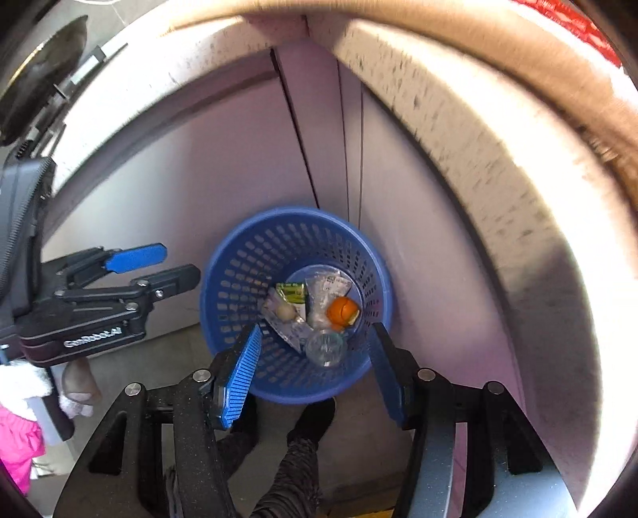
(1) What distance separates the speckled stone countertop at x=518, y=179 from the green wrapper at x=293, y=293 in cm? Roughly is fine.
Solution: It comes to 44 centimetres.
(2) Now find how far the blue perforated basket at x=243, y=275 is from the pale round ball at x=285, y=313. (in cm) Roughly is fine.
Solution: Close to 12 centimetres.
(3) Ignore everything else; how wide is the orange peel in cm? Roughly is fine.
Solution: Approximately 6 centimetres.
